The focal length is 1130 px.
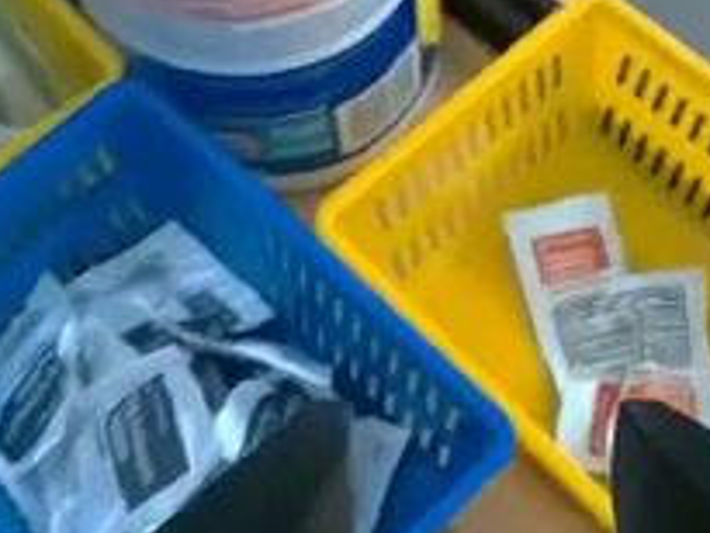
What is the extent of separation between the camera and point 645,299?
0.327 metres

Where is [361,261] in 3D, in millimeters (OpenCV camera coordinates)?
(2, -1, 286)

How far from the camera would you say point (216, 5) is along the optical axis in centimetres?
27.6

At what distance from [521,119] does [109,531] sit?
0.540ft

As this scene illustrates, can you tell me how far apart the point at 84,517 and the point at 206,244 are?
0.099 metres

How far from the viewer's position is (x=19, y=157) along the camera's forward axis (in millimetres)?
309

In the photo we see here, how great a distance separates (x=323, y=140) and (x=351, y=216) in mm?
44

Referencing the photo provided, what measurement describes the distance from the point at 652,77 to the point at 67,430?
0.191 metres

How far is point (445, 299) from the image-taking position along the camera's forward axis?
34.2cm

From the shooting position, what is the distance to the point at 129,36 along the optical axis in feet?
0.993

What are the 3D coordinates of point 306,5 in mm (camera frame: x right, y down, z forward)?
(-12, -66, 281)

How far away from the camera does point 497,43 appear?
37.8 cm

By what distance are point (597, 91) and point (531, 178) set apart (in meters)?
0.034

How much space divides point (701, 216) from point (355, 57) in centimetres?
11.7

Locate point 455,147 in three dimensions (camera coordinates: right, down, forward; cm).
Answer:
(2.9, -3.4, 31.7)

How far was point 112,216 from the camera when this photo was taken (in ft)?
1.122

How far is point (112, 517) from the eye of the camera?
0.904 feet

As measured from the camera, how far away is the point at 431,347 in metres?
0.275
